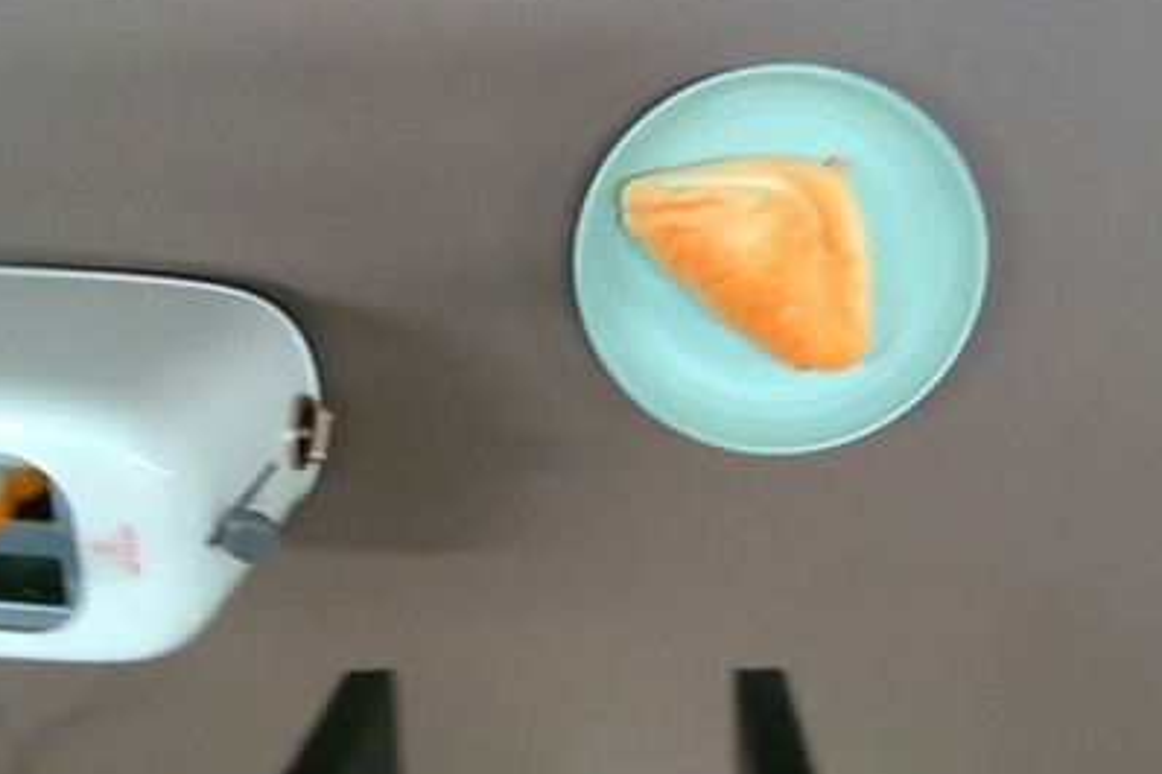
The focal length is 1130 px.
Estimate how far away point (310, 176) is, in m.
0.568
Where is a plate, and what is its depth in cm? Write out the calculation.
Location: (672, 357)
Endpoints: (573, 258), (988, 258)
Span in the image = 988 - 573 = 415 px
Physical span ≈ 20.3 cm
Depth = focal length × physical span / span in the image = 1130 × 20.3 / 415 = 55.3 cm
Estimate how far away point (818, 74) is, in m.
0.526
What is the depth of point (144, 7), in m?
0.544
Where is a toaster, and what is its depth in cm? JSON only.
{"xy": [159, 395], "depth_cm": 47.5}
